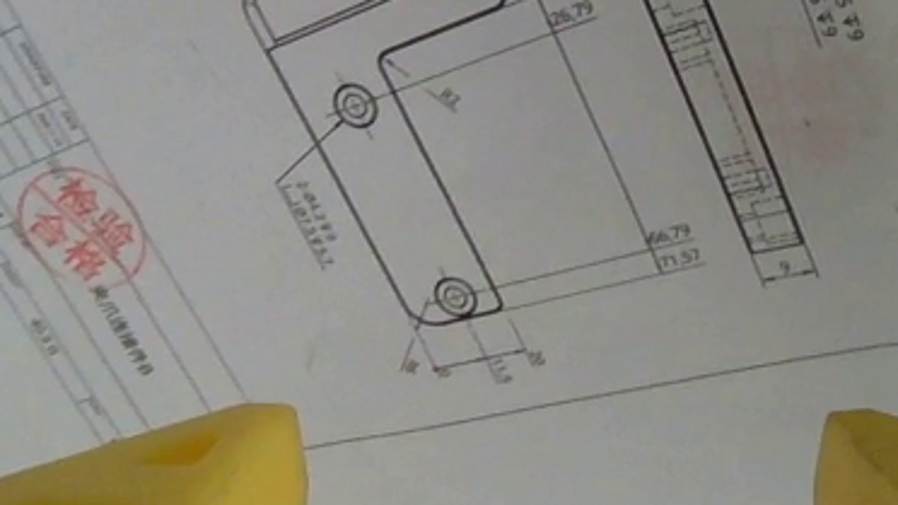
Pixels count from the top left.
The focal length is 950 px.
If this photo were printed on thin paper and viewed from the front, which side would the round red stamp be on, right or left? Format: JSON
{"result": "left"}

Between the round red stamp and the image centre, which has the larger pixel x-coordinate, the centre or the object? Format: JSON
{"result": "the centre"}

